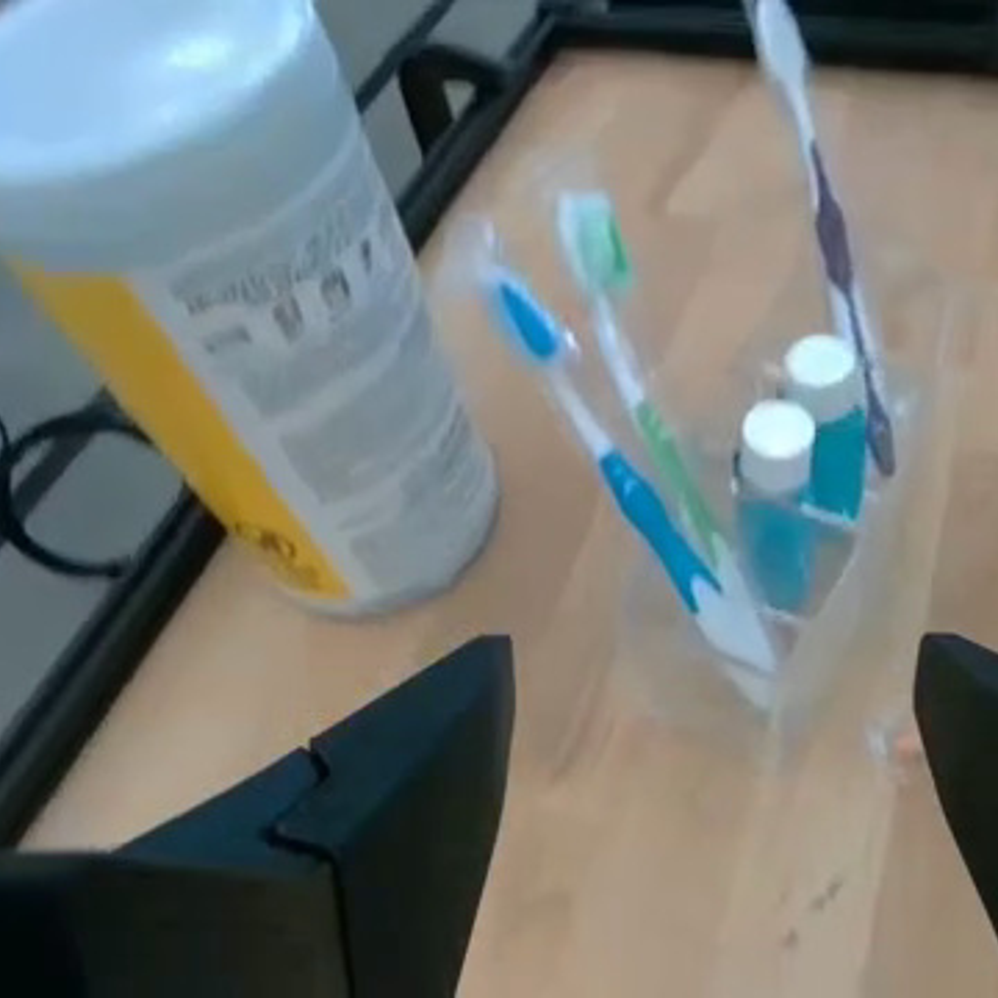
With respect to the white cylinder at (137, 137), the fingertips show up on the right side of the frame.
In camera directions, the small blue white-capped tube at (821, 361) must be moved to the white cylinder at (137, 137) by 6.9 inches left, 1.5 inches up and 3.5 inches back.
